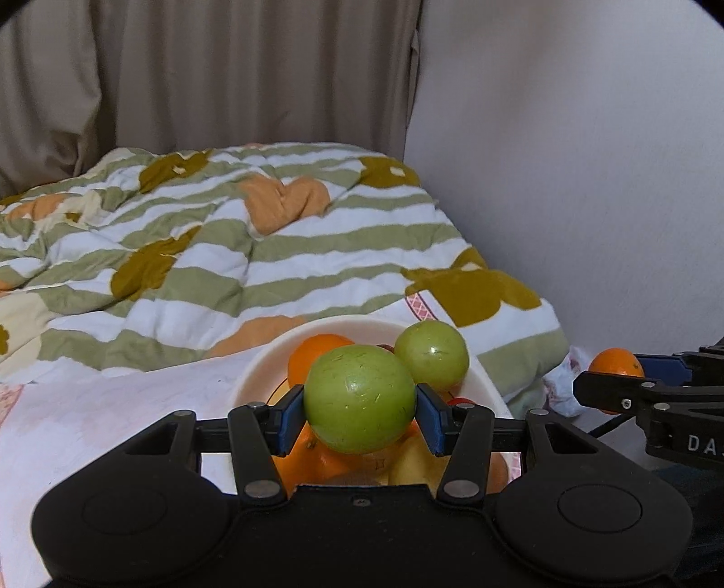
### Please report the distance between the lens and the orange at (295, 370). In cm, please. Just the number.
22.7

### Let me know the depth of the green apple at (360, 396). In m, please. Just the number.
0.129

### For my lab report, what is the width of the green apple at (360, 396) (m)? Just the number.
0.047

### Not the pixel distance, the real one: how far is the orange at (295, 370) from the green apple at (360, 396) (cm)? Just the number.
10.9

